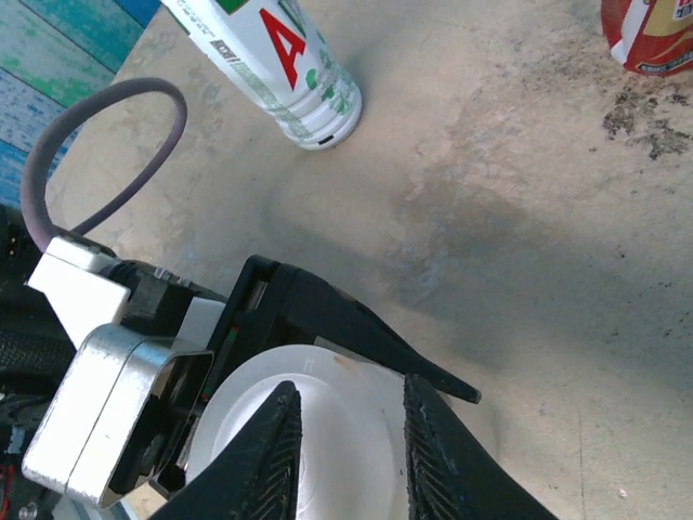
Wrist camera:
Prompt: What planar move lines the claw up with the red label at pixel (650, 33), no forward motion? No need to be exact.
Response: Right 0.15m / up 0.08m.

